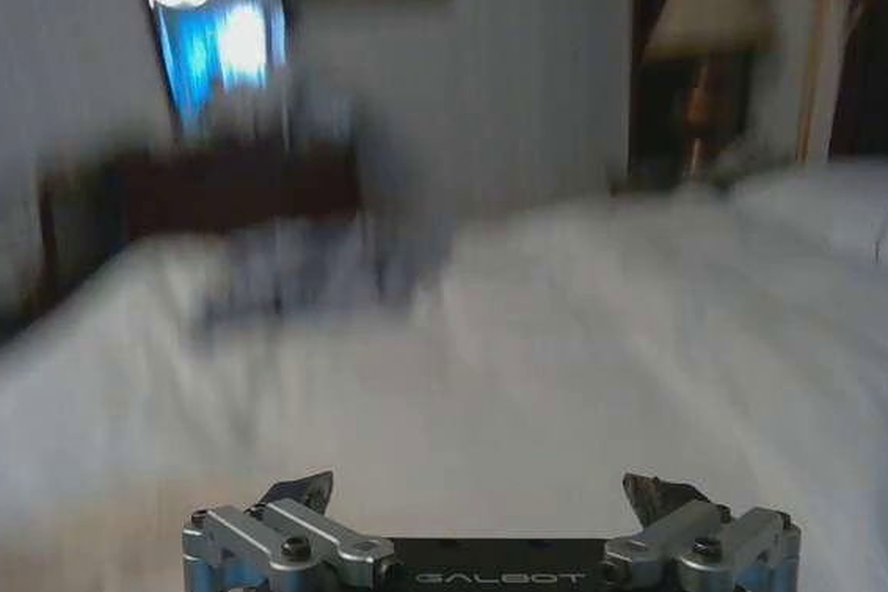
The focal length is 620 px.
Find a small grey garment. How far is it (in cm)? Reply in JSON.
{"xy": [297, 269], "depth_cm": 116.3}
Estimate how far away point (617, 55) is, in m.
3.39
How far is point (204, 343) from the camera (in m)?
1.06
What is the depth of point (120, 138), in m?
3.24
